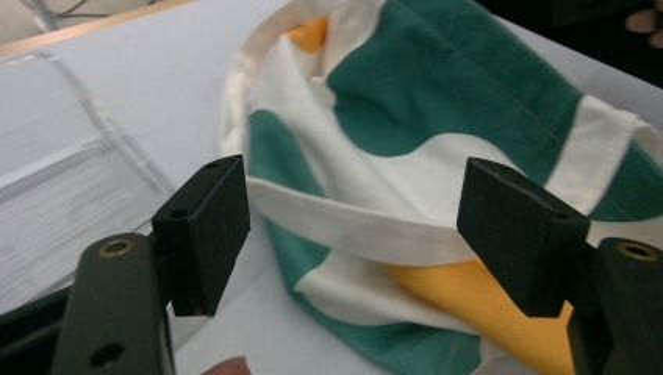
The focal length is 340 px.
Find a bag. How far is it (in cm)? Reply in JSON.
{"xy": [383, 89], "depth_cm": 24.7}
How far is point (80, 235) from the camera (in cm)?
21.7
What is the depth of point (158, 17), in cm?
38.9
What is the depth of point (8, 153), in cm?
25.2
